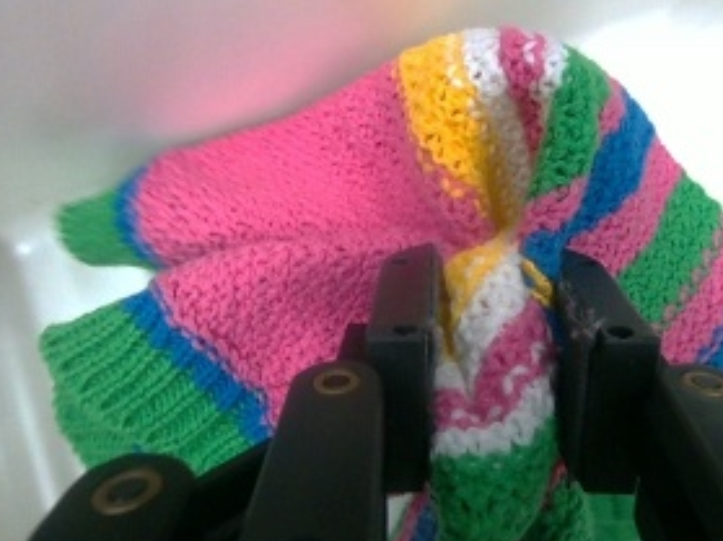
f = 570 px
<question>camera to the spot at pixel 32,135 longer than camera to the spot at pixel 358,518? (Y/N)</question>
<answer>Y</answer>
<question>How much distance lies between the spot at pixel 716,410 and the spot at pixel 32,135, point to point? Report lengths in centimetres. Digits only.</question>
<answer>14.6</answer>
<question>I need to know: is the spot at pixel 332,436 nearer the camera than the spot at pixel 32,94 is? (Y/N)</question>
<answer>Y</answer>
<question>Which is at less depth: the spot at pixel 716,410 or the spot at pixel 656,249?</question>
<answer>spot at pixel 716,410</answer>
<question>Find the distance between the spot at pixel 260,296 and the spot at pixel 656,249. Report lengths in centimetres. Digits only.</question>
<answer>8.4</answer>
